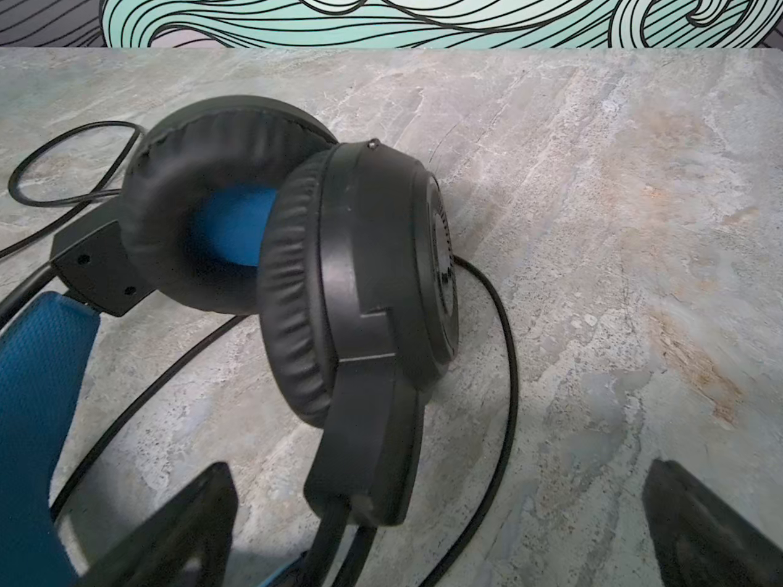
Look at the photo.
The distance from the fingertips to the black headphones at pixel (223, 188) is 5.1 inches.
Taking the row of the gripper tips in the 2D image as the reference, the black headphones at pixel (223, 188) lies above it.
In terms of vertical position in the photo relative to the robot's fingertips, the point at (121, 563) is further down.
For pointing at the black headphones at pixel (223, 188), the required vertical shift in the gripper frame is up.
